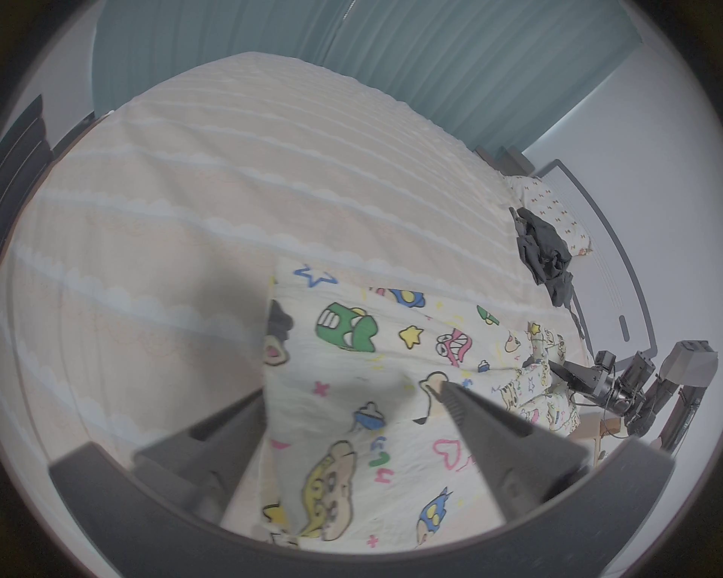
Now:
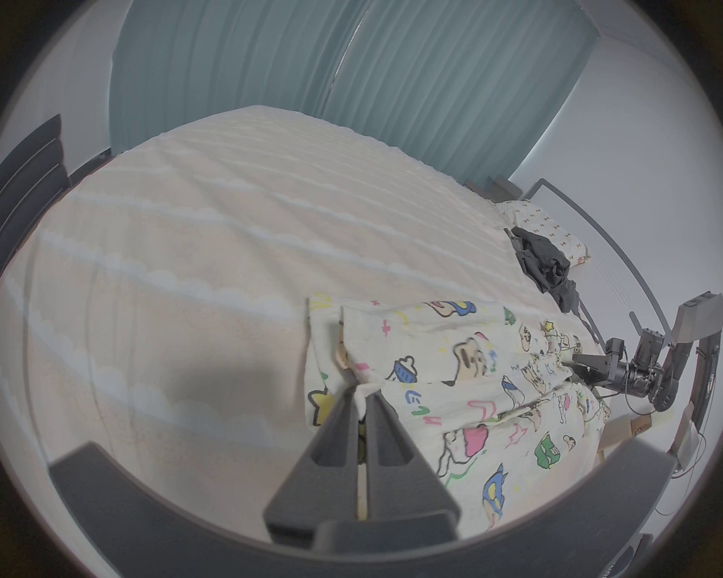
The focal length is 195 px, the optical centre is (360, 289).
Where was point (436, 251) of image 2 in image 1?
[428, 239]
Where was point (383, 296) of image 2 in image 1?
[353, 305]
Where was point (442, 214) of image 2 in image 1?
[444, 188]
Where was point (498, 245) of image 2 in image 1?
[500, 227]
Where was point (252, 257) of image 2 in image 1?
[206, 263]
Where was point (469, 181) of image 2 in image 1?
[480, 148]
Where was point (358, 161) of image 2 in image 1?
[355, 118]
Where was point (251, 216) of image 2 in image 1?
[208, 205]
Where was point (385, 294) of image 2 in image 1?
[356, 303]
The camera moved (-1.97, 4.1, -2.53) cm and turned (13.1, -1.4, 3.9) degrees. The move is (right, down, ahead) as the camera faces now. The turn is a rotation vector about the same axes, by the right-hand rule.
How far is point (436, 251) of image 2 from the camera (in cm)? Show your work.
Same point in image 1: (428, 239)
Lens distortion: small
With the camera's turn undone = (428, 239) rotated by (-13.1, 1.4, -3.9) degrees = (429, 280)
Parallax in y = 280 - 251 = 29 px
Pixels from centre = 280 - 289 = -9 px
Depth = (focal length * move down - pixels from centre * move ahead) / parallax = (195 * 4.1 - (-9) * (-2.53)) / 29 = (799.5 - 22.77) / 29 = 776.73 / 29 = 26.8 cm
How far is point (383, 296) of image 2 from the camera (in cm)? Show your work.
Same point in image 1: (353, 305)
Lens distortion: small
With the camera's turn undone = (353, 305) rotated by (-13.1, 1.4, -3.9) degrees = (360, 352)
Parallax in y = 352 - 296 = 56 px
Pixels from centre = 352 - 289 = 63 px
Depth = (focal length * move down - pixels from centre * move ahead) / parallax = (195 * 4.1 - 63 * (-2.53)) / 56 = (799.5 - (-159.39)) / 56 = 958.89 / 56 = 17.1 cm
